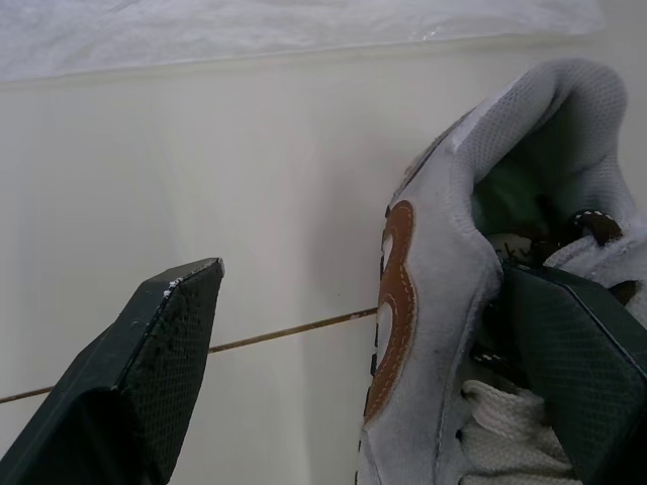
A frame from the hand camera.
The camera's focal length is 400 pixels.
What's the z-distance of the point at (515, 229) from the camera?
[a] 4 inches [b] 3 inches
[a]
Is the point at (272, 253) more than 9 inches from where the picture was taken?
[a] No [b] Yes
[a]
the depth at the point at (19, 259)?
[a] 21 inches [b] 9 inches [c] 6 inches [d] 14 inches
[c]
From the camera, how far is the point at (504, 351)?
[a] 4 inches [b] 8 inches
[a]
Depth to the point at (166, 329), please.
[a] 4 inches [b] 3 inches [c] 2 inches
[b]
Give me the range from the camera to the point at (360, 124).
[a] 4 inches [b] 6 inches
[b]
